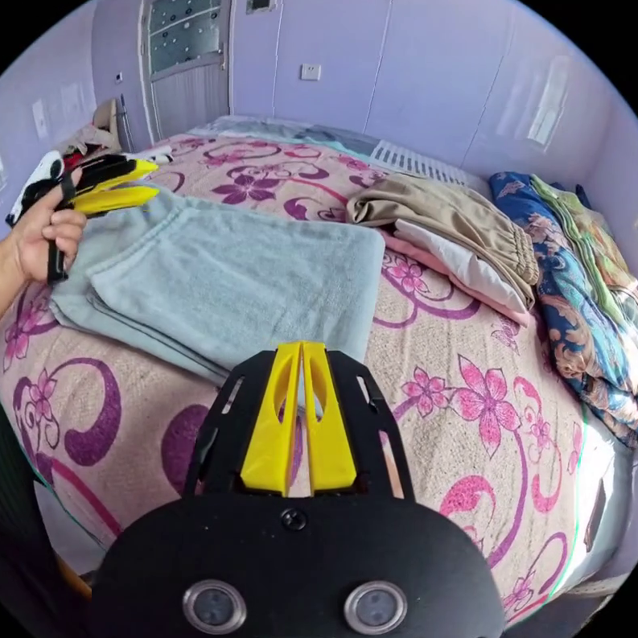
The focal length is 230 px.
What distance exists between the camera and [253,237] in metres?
0.32

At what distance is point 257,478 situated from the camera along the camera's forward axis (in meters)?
0.05

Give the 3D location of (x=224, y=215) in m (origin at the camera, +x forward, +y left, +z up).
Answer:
(0.345, 0.155, 0.179)

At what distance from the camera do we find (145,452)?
0.476 feet

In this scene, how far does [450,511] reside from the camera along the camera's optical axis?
157mm

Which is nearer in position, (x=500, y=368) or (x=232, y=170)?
(x=500, y=368)

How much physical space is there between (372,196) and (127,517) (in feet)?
1.70

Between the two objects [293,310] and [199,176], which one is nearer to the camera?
[293,310]

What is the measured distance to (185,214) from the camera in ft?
1.09

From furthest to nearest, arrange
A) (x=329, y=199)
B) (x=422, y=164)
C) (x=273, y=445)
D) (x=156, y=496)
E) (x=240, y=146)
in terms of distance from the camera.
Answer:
(x=422, y=164) > (x=240, y=146) > (x=329, y=199) > (x=156, y=496) > (x=273, y=445)

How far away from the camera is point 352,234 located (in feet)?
1.03

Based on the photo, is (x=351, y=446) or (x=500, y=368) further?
(x=500, y=368)

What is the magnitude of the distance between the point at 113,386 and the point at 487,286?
0.54m

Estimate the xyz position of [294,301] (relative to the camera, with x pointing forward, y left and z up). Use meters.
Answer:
(0.265, 0.029, 0.021)

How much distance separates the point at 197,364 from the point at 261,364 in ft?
0.46

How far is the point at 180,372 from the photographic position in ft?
0.66

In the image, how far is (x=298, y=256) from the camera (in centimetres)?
30.8

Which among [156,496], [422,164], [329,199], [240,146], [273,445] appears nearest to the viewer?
[273,445]

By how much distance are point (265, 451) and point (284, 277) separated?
0.24m

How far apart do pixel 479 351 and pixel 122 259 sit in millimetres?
530

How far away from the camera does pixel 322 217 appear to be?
0.40 m

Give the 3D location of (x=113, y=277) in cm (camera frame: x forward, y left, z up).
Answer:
(21.5, 25.8, 6.1)

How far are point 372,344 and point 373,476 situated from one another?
8.32 inches
